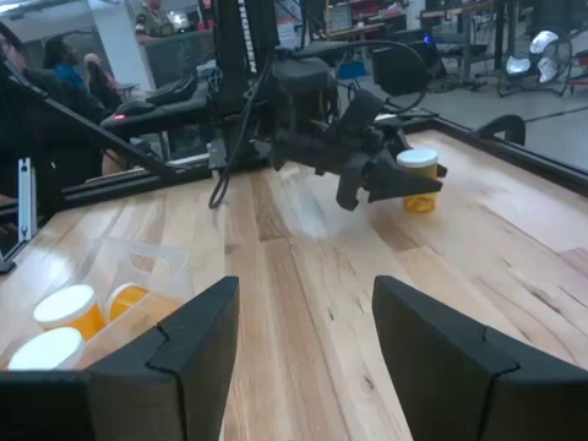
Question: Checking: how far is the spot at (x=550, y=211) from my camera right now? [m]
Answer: About 0.439 m.

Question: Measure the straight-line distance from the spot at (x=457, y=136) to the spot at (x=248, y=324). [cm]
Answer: Estimated: 52.0 cm.

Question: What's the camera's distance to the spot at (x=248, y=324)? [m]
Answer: Around 0.352 m.

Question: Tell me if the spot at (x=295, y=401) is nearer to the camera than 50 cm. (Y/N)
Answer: Y.

